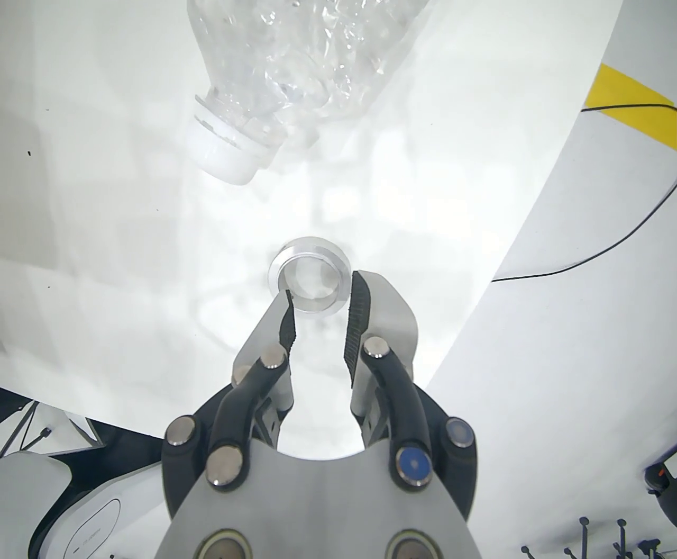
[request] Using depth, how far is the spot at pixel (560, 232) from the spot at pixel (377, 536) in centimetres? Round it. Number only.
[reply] 88
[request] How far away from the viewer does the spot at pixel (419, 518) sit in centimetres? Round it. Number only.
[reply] 5
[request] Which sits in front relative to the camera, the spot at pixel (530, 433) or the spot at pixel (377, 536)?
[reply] spot at pixel (377, 536)
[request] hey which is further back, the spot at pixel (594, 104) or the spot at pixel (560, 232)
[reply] spot at pixel (560, 232)
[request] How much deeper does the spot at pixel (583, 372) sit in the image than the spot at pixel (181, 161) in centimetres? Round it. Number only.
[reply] 73
